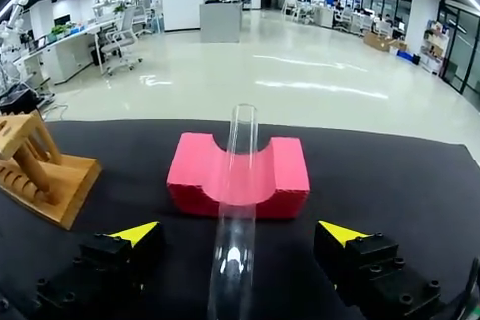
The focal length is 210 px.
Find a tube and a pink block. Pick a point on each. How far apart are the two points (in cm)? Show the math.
Tube: at (232, 267), depth ≈ 9.8 cm
Pink block: at (279, 193), depth ≈ 11.4 cm
Offset across the image ≈ 4.5 cm
Depth offset = 11.4 − 9.8 = 1.6 cm
Distance = √(offset across the image² + depth offset²) = √(4.5² + 1.6²) = 4.8 cm
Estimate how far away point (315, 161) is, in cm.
18.0
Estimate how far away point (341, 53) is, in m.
3.22
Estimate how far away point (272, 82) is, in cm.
217.4
